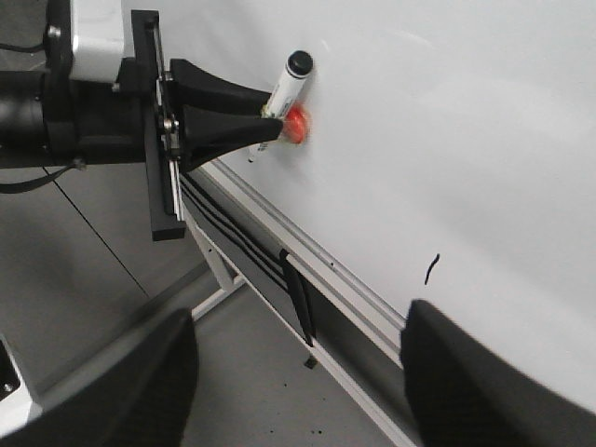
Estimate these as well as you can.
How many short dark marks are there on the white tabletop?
Just one
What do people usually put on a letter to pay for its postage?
A stamp
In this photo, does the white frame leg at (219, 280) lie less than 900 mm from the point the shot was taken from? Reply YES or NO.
NO
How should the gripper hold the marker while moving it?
Grip it firmly around the barrel, without squeezing so hard that it slips or cracks.
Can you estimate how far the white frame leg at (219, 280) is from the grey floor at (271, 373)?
301 mm
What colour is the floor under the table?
The floor is grey.
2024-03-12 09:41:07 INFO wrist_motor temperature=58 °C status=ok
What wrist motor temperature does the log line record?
The log line records a wrist motor temperature of 58 °C.
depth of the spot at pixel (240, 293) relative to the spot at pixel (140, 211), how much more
297 mm
